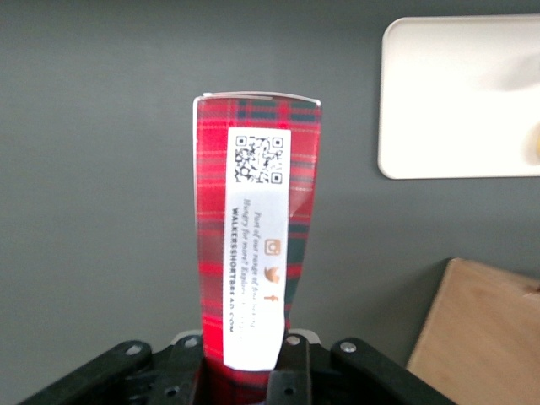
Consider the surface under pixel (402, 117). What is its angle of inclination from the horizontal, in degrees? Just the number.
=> 1
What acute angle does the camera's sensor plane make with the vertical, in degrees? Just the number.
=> 80
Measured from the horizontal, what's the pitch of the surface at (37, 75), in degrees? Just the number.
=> 0
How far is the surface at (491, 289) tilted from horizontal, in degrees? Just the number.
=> 90
